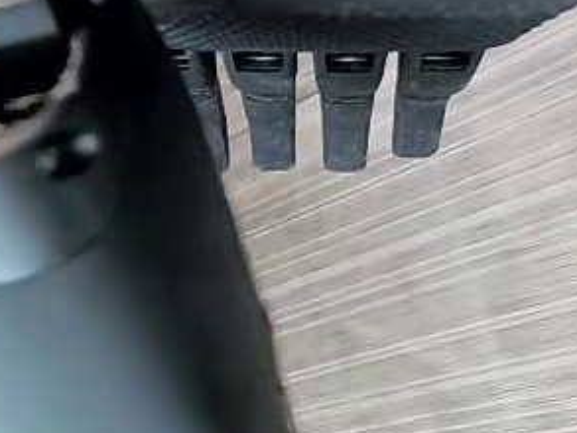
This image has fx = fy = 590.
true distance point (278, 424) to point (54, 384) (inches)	1.3
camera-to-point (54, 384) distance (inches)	2.5
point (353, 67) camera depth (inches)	4.7
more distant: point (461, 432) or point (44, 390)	point (461, 432)
